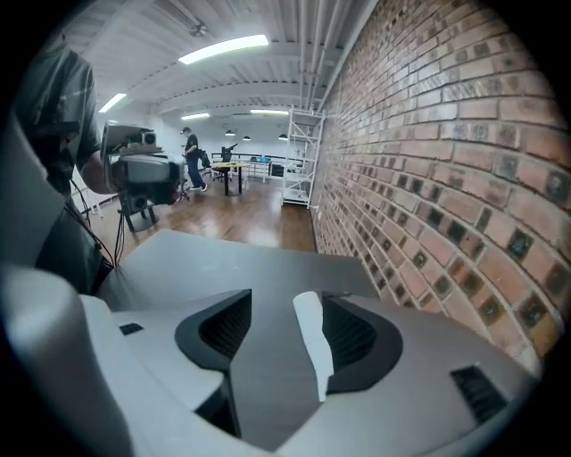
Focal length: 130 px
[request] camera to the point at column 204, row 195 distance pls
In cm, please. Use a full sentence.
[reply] The distance between the lens and the point at column 204, row 195 is 317.0 centimetres.
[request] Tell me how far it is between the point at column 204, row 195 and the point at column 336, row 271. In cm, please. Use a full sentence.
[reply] Measured in 3D, the distance from the point at column 204, row 195 to the point at column 336, row 271 is 370.1 centimetres.
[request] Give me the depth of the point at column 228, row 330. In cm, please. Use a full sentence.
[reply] The range from the camera to the point at column 228, row 330 is 6.3 centimetres.
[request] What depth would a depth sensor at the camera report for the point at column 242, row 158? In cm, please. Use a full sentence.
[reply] The camera is separated from the point at column 242, row 158 by 486.1 centimetres.
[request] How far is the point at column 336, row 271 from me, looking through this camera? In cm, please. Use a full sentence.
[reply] The distance from the camera to the point at column 336, row 271 comes out to 38.6 centimetres.
